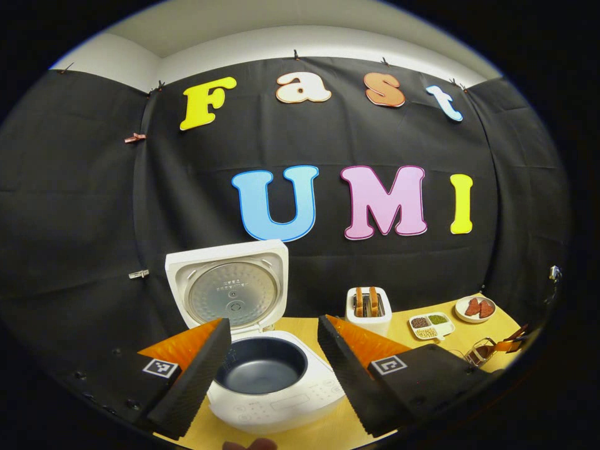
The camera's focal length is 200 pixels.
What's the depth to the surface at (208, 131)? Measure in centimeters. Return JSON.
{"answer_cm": 70.7}

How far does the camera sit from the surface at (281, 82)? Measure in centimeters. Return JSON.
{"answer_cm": 68.7}

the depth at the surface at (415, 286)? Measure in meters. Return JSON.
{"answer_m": 0.712}

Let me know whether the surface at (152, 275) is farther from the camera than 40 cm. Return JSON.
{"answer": true}

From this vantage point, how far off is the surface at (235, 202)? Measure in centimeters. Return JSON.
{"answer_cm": 73.1}

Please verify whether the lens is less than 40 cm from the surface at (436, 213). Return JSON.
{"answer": false}

